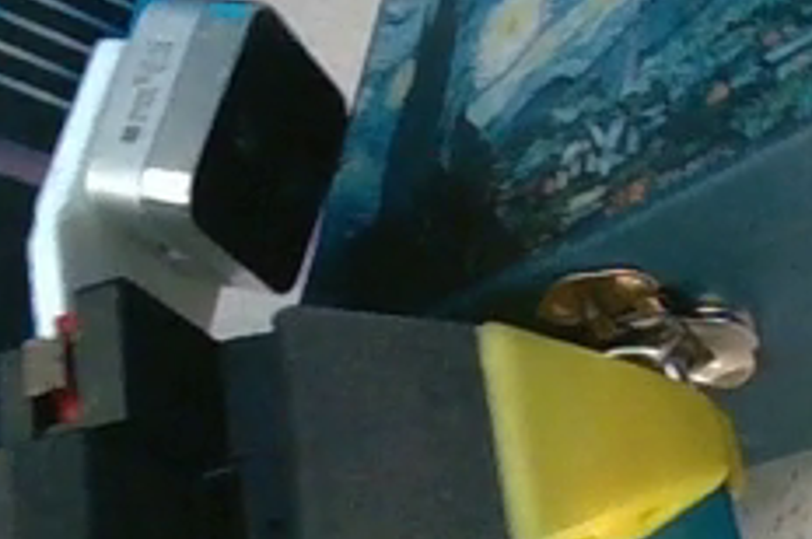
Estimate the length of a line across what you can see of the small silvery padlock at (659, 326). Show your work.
Actual span ≈ 3.4 cm
Opposite edges: (554, 287), (757, 363)
Span in the image = √((757 - 554)² + (363 - 287)²) = 217 px
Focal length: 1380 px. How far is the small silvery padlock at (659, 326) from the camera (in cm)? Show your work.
Depth = focal length · actual span / span in the image = 1380 · 3.4 / 217 = 21.6 cm
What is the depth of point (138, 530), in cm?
19.5
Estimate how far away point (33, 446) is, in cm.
19.1
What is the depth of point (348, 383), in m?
0.203
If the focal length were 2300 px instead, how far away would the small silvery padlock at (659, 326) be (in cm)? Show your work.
Depth = focal length · actual span / span in the image = 2300 · 3.4 / 217 = 36.0 cm
